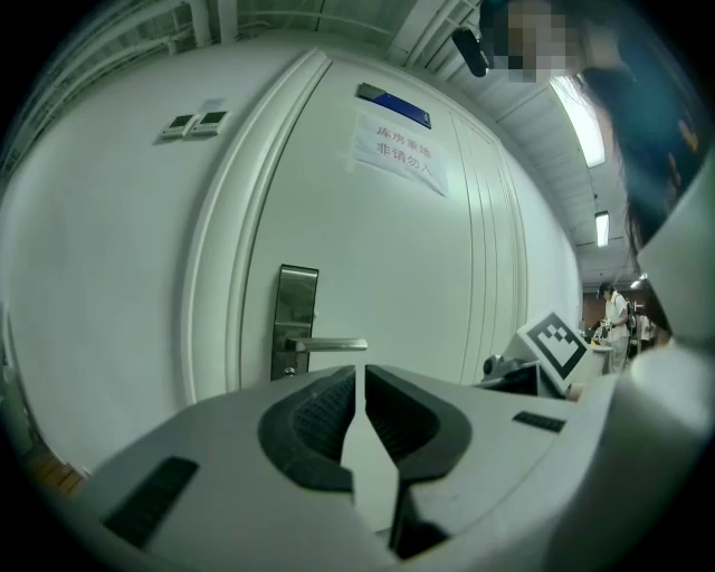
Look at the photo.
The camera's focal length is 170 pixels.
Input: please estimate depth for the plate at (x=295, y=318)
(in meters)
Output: Approx. 0.290 meters
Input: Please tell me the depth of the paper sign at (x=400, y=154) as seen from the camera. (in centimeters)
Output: Approx. 39.9 centimeters
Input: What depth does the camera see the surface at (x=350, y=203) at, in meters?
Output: Approx. 0.346 meters
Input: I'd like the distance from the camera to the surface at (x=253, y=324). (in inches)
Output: Approx. 10.7 inches
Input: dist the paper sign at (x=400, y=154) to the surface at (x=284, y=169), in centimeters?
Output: Approx. 31.6 centimeters
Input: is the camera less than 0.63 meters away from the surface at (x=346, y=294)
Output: Yes
